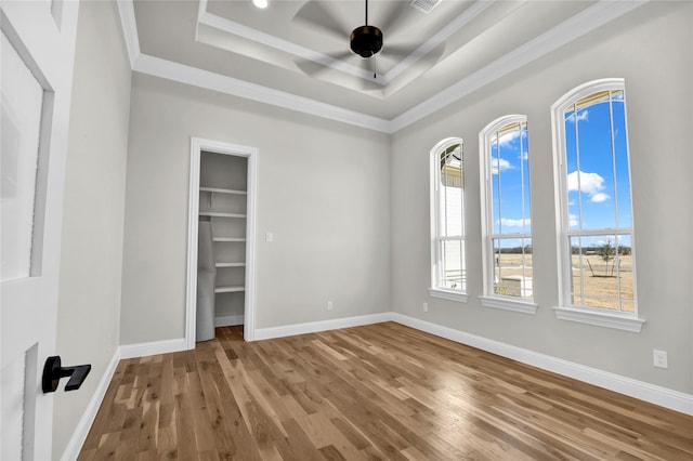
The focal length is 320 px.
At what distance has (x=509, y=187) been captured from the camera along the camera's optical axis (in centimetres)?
358

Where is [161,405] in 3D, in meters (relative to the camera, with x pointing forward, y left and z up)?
(2.36, 1.35, -1.28)

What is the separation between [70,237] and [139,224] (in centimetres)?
192

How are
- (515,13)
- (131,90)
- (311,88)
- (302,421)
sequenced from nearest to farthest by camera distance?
1. (302,421)
2. (515,13)
3. (131,90)
4. (311,88)

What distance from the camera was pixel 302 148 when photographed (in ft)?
14.6

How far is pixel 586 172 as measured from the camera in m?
2.92

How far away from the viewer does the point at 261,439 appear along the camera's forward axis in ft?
6.41

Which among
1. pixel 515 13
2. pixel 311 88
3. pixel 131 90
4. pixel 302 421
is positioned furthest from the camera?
pixel 311 88

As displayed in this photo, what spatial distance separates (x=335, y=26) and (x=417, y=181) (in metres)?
2.31

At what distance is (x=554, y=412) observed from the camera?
2248 mm

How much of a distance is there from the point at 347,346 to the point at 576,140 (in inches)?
123

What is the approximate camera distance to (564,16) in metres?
2.84

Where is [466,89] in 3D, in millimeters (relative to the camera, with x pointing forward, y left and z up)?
(3910, -1449, 1711)

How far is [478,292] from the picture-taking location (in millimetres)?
3727

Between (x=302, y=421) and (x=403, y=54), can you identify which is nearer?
(x=302, y=421)

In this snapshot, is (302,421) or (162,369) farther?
(162,369)

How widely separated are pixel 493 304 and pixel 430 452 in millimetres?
2100

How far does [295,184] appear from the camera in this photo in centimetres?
434

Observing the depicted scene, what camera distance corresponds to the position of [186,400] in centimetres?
243

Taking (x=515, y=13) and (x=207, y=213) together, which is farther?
(x=207, y=213)

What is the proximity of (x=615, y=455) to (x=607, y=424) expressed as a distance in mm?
353

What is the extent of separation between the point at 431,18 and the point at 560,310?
2999mm

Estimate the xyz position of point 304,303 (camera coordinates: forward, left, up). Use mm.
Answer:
(4328, 559, -980)
